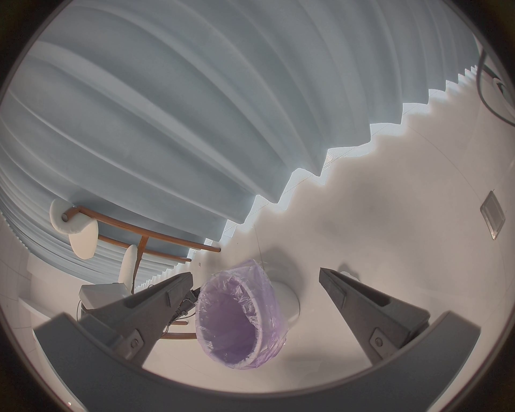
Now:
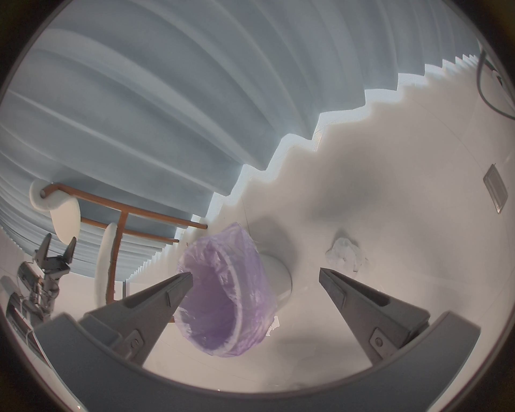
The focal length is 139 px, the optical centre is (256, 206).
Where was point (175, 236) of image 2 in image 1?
[188, 256]
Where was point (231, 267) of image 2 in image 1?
[253, 299]
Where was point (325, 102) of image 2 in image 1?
[333, 138]
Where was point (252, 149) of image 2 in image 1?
[265, 185]
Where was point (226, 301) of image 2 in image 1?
[244, 323]
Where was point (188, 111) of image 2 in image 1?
[210, 155]
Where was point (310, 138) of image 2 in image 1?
[318, 174]
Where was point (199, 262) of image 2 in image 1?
[220, 291]
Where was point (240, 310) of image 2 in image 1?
[261, 333]
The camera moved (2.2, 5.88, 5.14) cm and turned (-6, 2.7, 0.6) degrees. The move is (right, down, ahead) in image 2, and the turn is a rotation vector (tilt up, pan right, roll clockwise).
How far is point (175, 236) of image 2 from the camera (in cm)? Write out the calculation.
Match in image 1: (188, 256)
Lens distortion: too large to triangulate
Depth ≈ 85.6 cm
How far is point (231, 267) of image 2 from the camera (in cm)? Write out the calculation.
Match in image 1: (253, 299)
Lens distortion: too large to triangulate
Depth ≈ 20.0 cm
